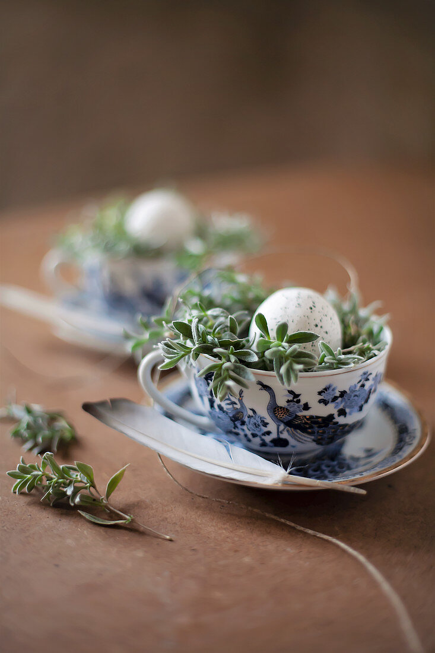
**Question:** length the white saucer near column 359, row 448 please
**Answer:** 13.2 centimetres

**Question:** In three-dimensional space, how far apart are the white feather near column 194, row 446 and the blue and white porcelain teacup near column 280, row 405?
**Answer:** 5.1 centimetres

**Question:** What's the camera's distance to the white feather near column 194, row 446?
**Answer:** 44.3 centimetres

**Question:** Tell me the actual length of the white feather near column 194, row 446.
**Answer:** 14.0 centimetres

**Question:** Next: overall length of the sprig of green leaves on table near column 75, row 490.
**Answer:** 7.8 centimetres

